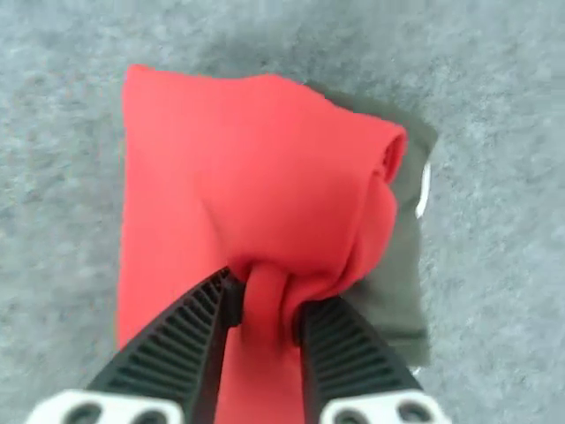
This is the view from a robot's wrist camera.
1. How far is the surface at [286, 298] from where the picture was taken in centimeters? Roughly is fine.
12 cm
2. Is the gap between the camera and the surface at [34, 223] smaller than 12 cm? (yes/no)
no
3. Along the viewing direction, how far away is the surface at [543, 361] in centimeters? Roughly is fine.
31 cm
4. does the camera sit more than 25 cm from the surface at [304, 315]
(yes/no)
no
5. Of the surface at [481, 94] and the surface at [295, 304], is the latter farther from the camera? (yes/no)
no
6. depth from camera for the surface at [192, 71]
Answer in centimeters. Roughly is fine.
26 cm
